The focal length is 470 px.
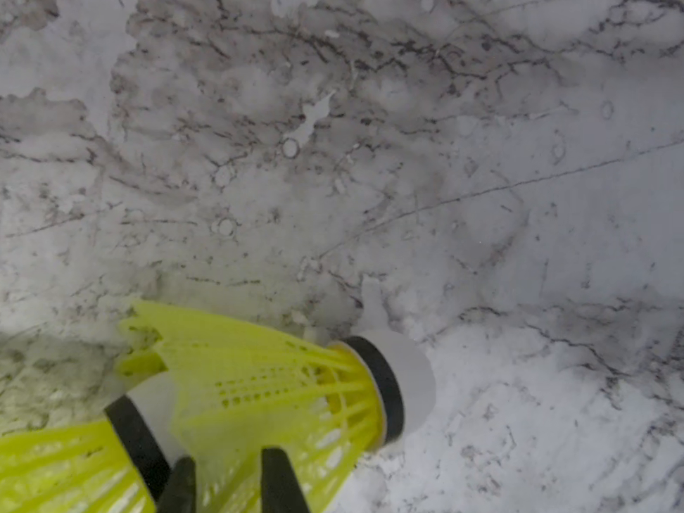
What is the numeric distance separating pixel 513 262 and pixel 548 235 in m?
0.016

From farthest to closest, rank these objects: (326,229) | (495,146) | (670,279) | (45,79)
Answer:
(670,279), (495,146), (326,229), (45,79)

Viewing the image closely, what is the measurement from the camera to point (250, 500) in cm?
9.6

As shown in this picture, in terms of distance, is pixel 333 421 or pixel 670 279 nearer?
pixel 333 421

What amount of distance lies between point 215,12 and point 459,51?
0.245ft

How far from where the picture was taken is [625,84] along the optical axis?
0.183 m

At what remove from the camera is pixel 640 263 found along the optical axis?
19.9cm

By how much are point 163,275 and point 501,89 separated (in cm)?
11.6

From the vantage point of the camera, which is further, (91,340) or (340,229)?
(340,229)

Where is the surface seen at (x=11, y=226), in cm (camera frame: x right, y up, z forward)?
(-7.8, 0.6, 9.7)

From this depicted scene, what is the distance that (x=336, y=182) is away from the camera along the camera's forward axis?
13.6 cm

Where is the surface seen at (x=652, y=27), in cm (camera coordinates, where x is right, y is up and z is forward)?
(10.1, 7.3, 18.5)

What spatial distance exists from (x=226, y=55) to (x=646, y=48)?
147 millimetres

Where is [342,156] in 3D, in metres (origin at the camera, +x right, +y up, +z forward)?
(-0.001, 0.027, 0.136)

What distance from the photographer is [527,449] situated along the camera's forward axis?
7.33 inches

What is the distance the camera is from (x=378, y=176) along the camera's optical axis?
143 mm

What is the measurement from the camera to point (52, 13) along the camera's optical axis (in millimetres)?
94

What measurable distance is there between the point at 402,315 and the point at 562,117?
0.265 feet

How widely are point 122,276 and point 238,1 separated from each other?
73 mm

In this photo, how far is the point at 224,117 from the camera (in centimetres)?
11.8

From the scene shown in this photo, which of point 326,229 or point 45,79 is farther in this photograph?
point 326,229

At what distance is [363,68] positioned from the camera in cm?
13.5

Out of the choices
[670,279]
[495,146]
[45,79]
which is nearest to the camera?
[45,79]
